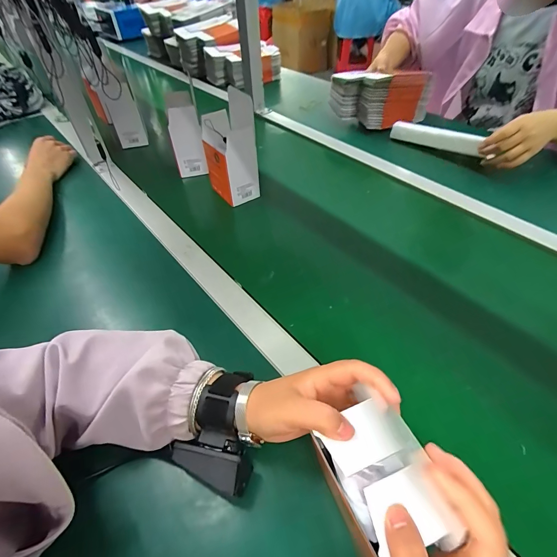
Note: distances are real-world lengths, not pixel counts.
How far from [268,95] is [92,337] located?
107.9 centimetres

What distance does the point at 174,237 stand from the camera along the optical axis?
53.7cm

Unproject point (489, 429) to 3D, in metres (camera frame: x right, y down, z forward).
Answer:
(0.217, 0.155, 0.328)

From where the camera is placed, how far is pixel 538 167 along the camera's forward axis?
26.02 inches

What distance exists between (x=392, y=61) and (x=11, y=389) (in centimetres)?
109.1

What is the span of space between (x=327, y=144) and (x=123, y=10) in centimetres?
157.1

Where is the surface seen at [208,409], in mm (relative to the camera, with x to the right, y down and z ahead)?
(-60, 114, 277)

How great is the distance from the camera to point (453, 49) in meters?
0.85

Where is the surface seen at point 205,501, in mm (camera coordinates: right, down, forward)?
(-65, 200, 287)

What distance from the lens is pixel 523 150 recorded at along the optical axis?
0.59m

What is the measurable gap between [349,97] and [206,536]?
2.733 feet

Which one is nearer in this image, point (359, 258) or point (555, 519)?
point (555, 519)

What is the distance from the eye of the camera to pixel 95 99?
786mm

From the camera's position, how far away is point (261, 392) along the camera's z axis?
265mm

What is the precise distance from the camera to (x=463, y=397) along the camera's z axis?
13.81 inches

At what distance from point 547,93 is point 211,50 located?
3.080ft

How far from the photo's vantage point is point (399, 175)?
673 mm

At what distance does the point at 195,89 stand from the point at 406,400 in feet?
3.59

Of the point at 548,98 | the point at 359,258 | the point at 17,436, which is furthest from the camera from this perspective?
the point at 548,98

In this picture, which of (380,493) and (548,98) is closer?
(380,493)

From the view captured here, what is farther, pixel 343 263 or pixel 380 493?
pixel 343 263

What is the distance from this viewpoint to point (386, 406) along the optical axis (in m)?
0.24

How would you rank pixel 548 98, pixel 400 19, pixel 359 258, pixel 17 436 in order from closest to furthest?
pixel 17 436 → pixel 359 258 → pixel 548 98 → pixel 400 19
